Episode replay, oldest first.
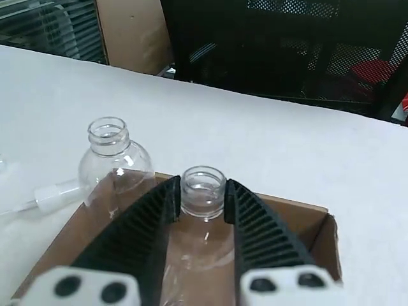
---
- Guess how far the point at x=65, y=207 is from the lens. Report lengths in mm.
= 257
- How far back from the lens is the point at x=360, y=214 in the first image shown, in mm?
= 267
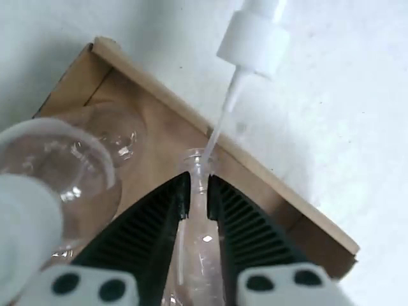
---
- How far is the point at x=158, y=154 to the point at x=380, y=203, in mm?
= 161
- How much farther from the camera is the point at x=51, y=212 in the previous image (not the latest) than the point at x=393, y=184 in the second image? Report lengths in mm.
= 45
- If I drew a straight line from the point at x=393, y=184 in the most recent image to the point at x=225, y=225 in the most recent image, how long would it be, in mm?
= 160
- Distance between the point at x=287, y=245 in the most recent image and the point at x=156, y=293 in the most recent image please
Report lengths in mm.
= 45
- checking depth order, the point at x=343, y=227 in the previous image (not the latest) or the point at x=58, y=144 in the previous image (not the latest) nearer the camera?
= point at x=343, y=227 in the previous image (not the latest)
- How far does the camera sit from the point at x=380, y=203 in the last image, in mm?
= 207
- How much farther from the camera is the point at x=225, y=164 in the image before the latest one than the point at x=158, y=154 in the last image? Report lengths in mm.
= 124
